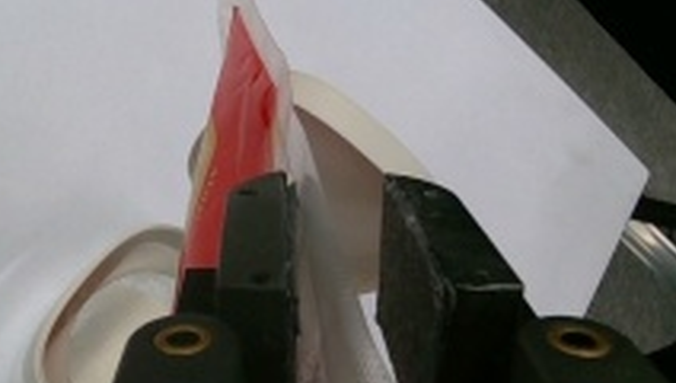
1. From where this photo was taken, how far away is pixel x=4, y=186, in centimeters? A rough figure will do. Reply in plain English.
Relative to the camera, pixel x=4, y=186 sits at a depth of 30 centimeters.
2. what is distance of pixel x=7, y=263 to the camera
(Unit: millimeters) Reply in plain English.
Pixel x=7, y=263 has a depth from the camera of 290 millimeters.
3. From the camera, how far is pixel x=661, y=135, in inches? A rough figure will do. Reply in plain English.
Pixel x=661, y=135 sits 56 inches from the camera.
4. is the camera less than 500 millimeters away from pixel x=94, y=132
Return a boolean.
True
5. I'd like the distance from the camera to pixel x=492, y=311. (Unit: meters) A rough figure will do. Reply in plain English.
Looking through the camera, pixel x=492, y=311 is about 0.08 meters away.
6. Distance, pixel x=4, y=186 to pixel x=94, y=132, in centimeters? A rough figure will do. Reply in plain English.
The distance from pixel x=4, y=186 to pixel x=94, y=132 is 5 centimeters.
